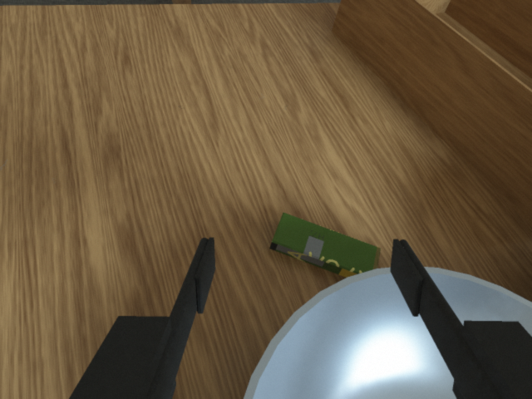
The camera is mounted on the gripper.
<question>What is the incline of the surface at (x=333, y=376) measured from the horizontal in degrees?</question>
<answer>around 42°</answer>
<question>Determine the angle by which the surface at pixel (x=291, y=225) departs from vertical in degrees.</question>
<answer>around 90°</answer>
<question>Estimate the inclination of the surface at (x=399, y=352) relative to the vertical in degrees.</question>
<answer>around 48°</answer>
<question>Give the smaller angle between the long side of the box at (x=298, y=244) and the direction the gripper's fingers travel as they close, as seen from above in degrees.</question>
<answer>around 17°</answer>
